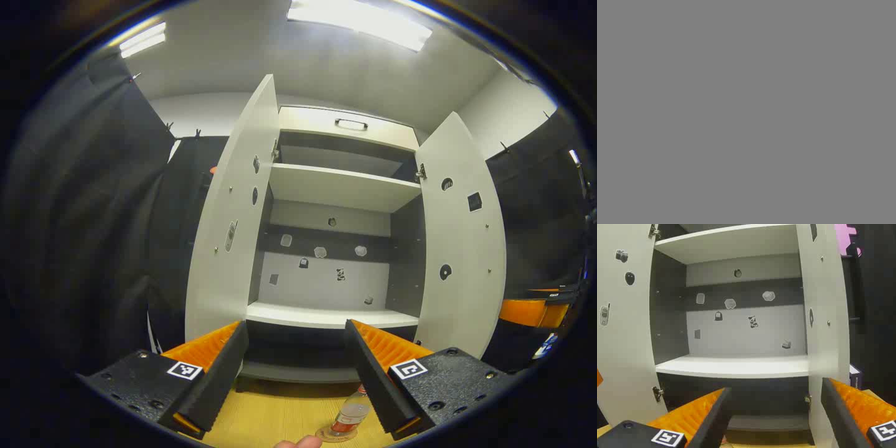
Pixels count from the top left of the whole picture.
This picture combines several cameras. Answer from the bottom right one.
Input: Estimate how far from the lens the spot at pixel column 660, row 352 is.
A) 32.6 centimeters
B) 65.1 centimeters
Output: B
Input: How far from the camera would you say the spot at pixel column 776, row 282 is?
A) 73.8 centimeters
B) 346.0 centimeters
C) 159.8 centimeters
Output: A
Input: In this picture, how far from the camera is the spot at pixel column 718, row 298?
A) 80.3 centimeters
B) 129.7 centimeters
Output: A
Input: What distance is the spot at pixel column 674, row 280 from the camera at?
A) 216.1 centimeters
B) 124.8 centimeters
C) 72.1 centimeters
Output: C
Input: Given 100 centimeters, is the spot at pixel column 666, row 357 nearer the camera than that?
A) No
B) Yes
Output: B
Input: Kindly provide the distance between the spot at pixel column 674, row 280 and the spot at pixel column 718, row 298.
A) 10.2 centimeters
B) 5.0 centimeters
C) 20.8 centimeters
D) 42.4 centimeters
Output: C
